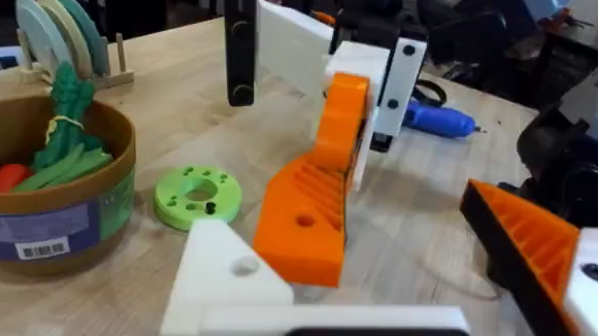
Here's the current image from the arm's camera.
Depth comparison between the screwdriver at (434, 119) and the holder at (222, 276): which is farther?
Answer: the screwdriver
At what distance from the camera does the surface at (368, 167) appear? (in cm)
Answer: ~52 centimetres
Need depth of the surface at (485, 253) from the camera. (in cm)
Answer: ~42 centimetres
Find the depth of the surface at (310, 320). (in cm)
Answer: ~9 centimetres
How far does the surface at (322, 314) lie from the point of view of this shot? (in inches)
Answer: ~4 inches
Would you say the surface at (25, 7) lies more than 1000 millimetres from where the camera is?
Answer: nope
